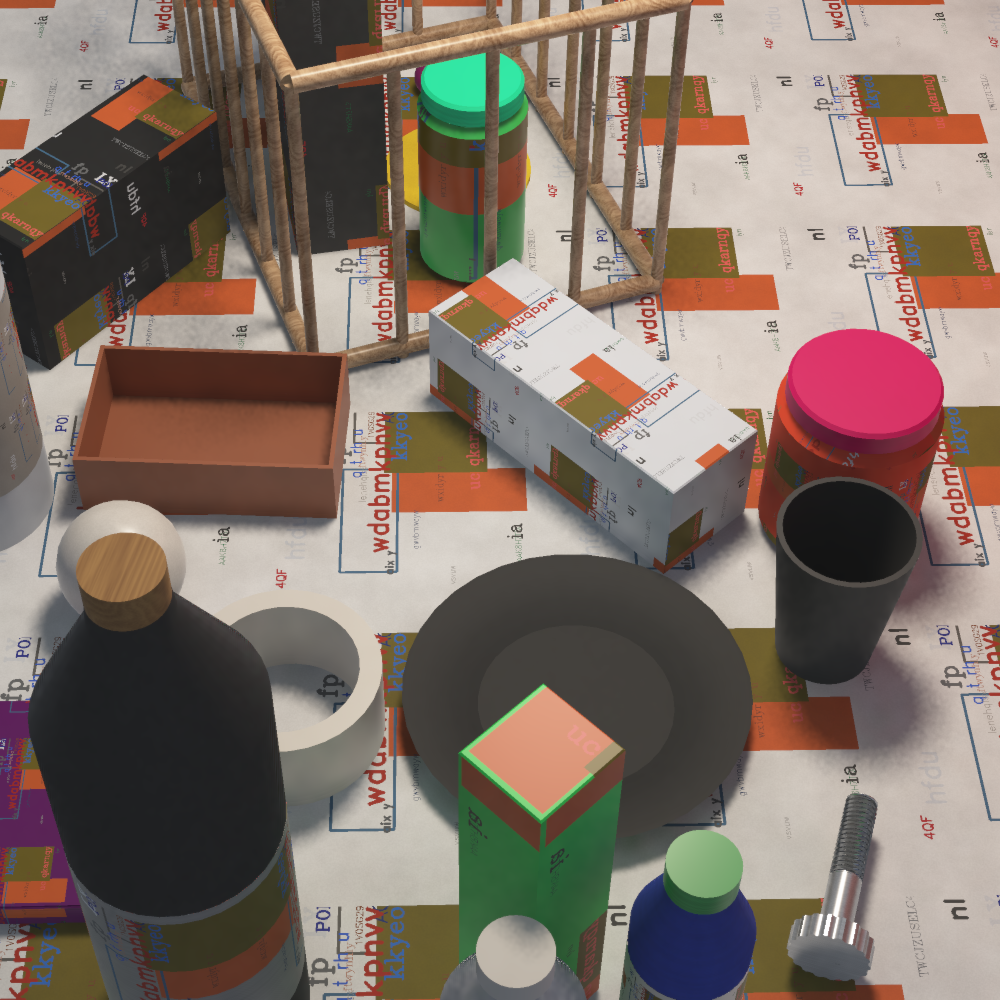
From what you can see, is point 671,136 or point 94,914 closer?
point 94,914

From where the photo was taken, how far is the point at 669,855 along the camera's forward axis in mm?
740

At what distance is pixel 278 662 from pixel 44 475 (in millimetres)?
175

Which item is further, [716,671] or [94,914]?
[716,671]

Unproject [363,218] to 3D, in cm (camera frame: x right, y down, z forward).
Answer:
(-8.5, -17.6, 119.2)

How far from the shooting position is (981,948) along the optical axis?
0.89 metres

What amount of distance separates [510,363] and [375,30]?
21.2cm

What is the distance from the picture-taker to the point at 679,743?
957 millimetres

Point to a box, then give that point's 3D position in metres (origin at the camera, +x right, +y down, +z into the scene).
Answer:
(108, 214), at (-0.228, -0.166, 1.110)

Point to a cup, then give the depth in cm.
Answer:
(846, 549), 98.8 cm

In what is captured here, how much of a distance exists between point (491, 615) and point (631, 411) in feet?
0.44

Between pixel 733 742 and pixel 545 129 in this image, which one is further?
pixel 545 129

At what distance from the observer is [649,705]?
976 mm

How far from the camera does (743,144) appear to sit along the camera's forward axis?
128.5 centimetres

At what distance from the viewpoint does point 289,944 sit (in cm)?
79.9

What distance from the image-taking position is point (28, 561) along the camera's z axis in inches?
40.85

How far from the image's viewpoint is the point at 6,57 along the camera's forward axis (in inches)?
52.67

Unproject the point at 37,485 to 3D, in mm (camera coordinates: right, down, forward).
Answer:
(-252, -8, 1039)

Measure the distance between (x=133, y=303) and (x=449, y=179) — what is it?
211 mm
